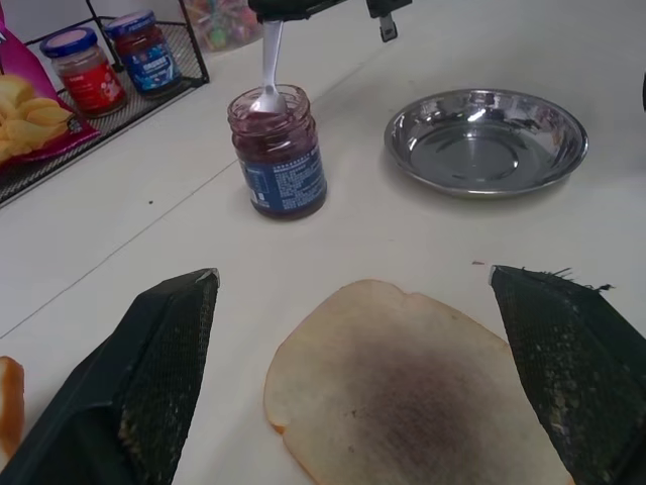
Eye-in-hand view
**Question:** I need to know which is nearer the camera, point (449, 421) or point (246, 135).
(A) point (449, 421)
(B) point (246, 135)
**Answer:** A

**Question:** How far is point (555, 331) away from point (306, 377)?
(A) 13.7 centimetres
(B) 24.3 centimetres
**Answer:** A

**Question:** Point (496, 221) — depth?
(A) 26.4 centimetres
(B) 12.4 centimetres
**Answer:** A

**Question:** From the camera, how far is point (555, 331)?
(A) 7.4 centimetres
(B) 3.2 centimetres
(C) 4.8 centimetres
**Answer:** A

